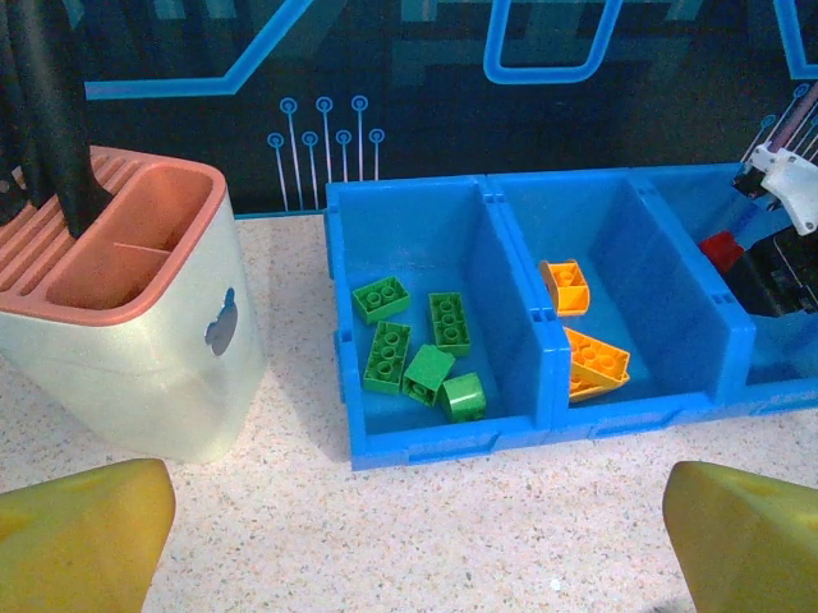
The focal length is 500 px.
Would the small green brick at <378, 300> be too far away for the gripper fingertips to reach if they can move at most 32 centimeters in a straight line? (yes/no) Yes
Does the blue tray at <473, 236> fall outside a 85 centimeters radius around the gripper's fingertips? (yes/no) No
